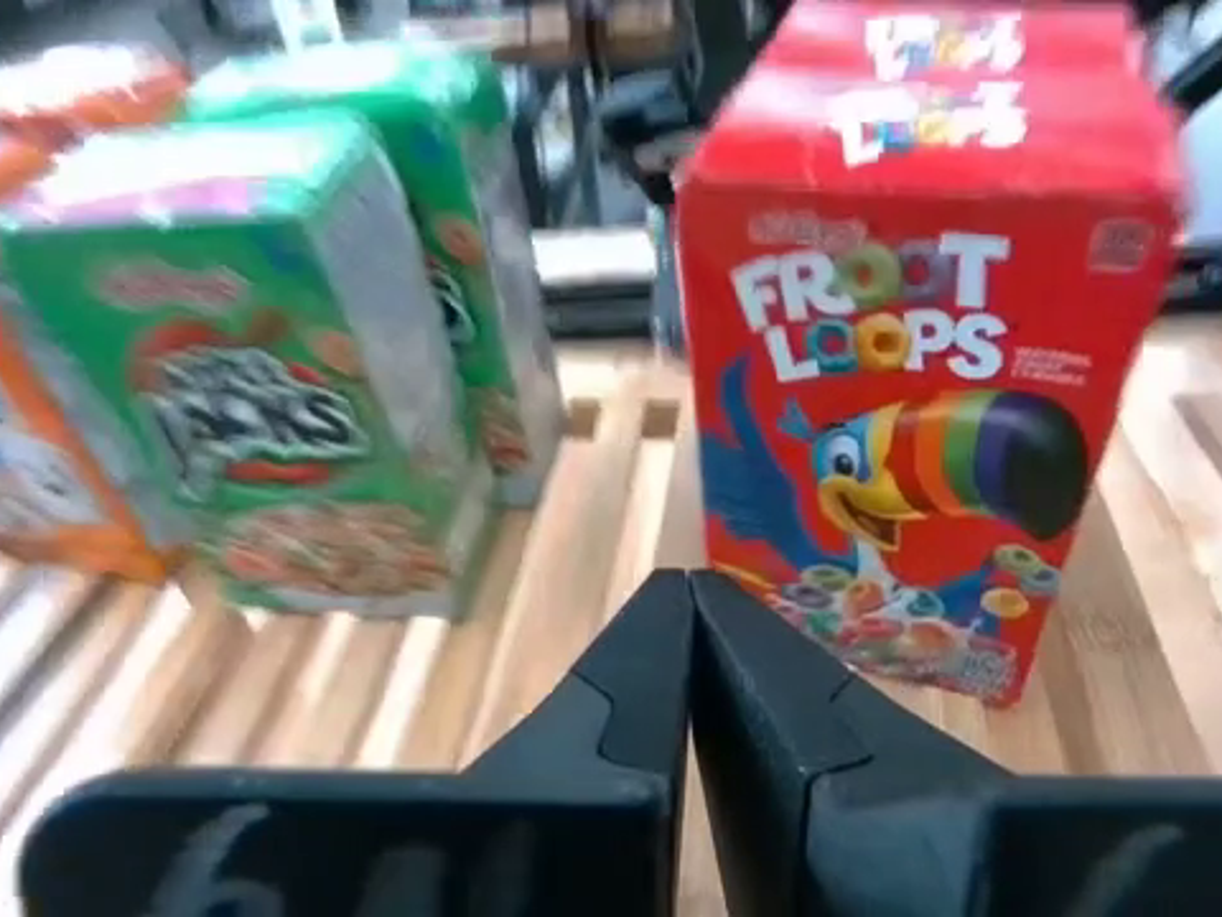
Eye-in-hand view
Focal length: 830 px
Determine the physical width of the green cereal box located at column 210, row 250. Answer in centimetres.

Looks like 7.7 cm.

What's your best estimate of how long the green cereal box located at column 210, row 250 is, in centimetres?

12.5 cm.

So which is further, the red cereal box located at column 927, row 245 or the green cereal box located at column 210, row 250?

It would be the green cereal box.

